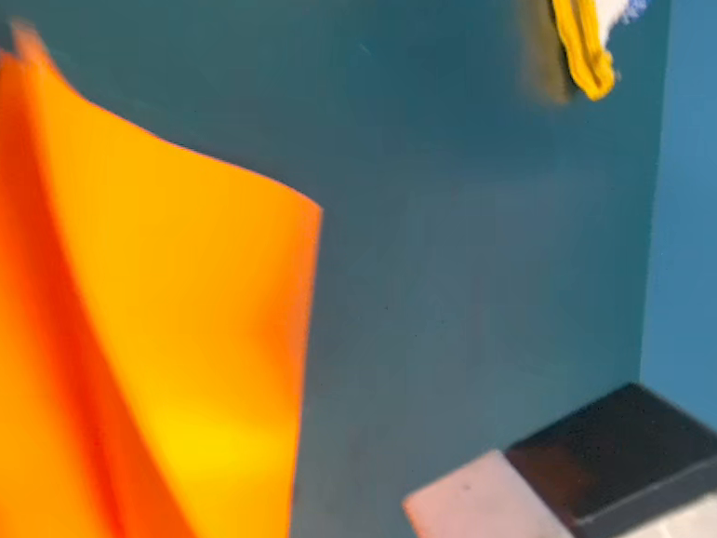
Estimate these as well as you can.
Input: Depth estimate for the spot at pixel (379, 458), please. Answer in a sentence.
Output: The camera sees the spot at pixel (379, 458) at a depth of 21.3 centimeters.
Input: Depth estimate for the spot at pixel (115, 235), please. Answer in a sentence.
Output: The camera sees the spot at pixel (115, 235) at a depth of 11.7 centimeters.
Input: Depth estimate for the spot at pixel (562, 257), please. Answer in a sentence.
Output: The camera sees the spot at pixel (562, 257) at a depth of 38.1 centimeters.
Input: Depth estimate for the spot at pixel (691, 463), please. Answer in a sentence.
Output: The camera sees the spot at pixel (691, 463) at a depth of 10.5 centimeters.
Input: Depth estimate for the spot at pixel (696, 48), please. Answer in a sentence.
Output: The camera sees the spot at pixel (696, 48) at a depth of 59.0 centimeters.
